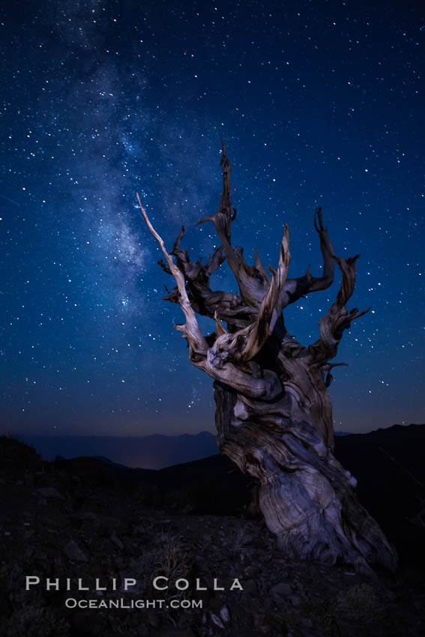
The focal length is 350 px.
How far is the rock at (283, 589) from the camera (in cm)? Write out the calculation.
Edge pixels: (271, 589), (293, 590)
Physical span ~ 25.3 cm
Span in the image = sqrt((293 - 271)**2 + (590 - 589)**2) = 22 px
Depth = focal length * physical span / span in the image = 350 * 25.3 / 22 = 402.5 cm
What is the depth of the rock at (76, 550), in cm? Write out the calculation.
Edge pixels: (69, 541), (85, 562)
Physical span ~ 29.2 cm
Span in the image = sqrt((85 - 69)**2 + (562 - 541)**2) = 26 px
Depth = focal length * physical span / span in the image = 350 * 29.2 / 26 = 393.1 cm
